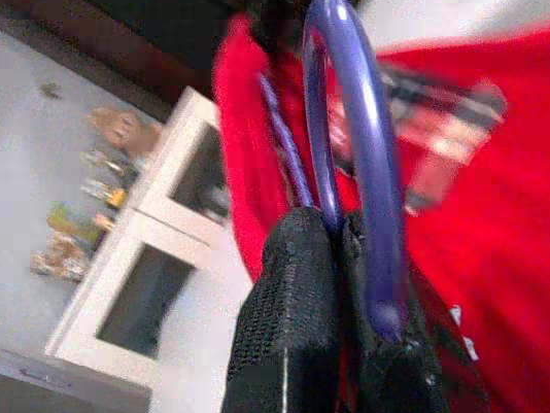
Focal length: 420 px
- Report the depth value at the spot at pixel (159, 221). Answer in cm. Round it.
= 106
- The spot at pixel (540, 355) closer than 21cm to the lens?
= yes
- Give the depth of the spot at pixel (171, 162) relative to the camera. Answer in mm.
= 1096
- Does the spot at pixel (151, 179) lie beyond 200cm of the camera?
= no
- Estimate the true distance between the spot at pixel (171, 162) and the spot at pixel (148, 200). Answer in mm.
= 116
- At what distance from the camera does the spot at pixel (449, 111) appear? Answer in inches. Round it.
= 10
